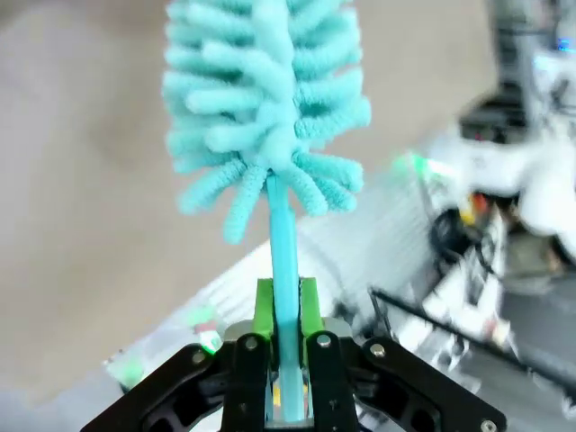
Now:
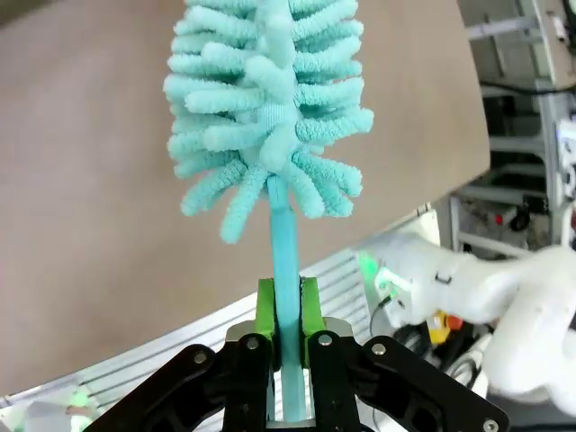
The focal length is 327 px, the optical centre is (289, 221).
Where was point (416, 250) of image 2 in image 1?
[453, 149]
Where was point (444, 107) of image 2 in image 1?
[469, 43]
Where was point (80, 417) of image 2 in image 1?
[207, 333]
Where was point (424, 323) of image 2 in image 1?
[456, 213]
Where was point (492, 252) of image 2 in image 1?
hidden
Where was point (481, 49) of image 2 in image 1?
out of view
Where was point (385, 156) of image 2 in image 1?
[443, 74]
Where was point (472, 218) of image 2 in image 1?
hidden
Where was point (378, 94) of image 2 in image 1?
[436, 32]
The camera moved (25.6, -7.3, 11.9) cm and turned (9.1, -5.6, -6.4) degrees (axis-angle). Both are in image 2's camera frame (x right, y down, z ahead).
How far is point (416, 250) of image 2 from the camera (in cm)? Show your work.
Same point in image 1: (453, 149)
Lens distortion: too large to triangulate
Estimated depth ≈ 60.9 cm
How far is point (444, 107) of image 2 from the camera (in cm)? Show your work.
Same point in image 1: (469, 43)
Lens distortion: too large to triangulate
Estimated depth ≈ 49.3 cm
